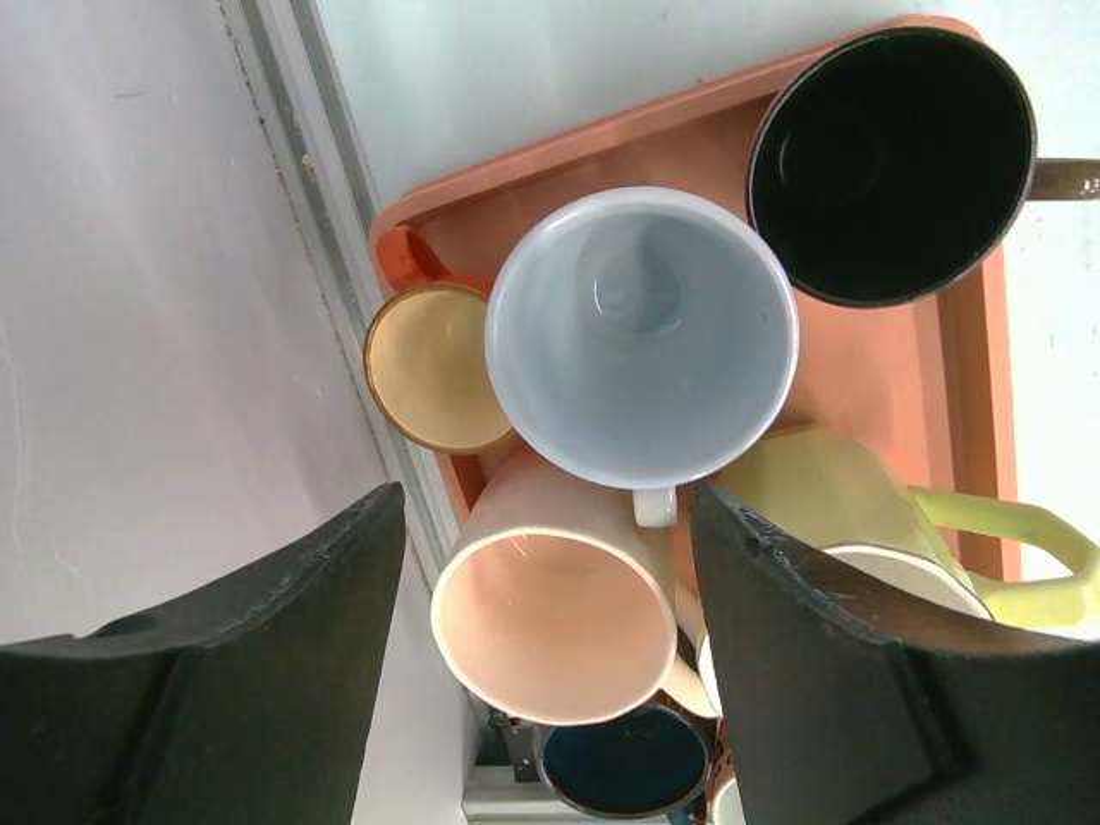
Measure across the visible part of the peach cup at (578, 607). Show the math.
Actual size ≈ 8.3 cm
Endpoints: (454, 555), (674, 648)
Size in pixels = √((674 − 454)² + (648 − 555)²) = 239 px
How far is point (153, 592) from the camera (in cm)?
24.0
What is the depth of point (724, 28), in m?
0.247
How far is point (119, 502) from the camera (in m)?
0.230
